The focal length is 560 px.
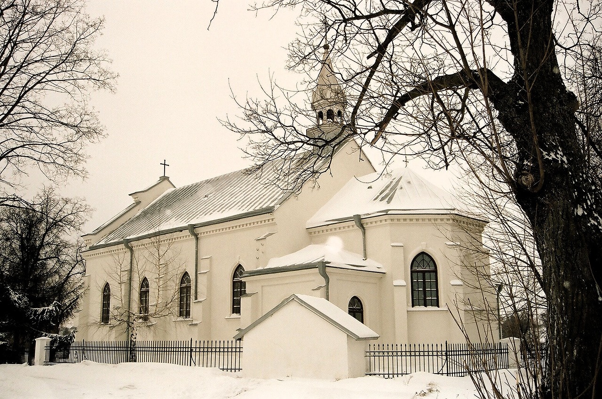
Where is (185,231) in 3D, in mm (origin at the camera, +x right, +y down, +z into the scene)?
(-5709, 1593, 27750)

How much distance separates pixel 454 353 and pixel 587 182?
12759mm

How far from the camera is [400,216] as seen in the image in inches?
842

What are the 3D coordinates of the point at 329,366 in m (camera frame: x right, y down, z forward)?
(0.68, 4.00, 13.45)

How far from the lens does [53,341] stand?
2358 centimetres

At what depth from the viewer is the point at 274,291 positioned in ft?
70.8

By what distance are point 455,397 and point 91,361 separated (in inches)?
570

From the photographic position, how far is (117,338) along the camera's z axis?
3009 centimetres

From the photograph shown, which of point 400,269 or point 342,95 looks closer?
point 342,95

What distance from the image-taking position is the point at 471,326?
20.8m

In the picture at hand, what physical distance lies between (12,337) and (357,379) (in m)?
20.7

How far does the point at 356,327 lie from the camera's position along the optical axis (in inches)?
544

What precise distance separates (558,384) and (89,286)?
34.0 m

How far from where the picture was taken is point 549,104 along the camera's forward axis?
5.14 metres

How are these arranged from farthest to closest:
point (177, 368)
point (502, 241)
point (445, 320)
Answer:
point (445, 320)
point (177, 368)
point (502, 241)

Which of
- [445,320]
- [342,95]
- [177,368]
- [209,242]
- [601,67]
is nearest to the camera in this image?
[342,95]

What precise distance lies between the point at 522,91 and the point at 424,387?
27.9ft

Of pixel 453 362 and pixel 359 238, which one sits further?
pixel 359 238

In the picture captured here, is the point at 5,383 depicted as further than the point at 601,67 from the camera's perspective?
Yes

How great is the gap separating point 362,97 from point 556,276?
3.14m

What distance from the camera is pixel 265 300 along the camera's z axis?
21.9 meters

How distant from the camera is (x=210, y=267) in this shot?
26.0 meters

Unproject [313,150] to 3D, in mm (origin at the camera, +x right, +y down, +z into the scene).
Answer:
(166, -633, 7223)
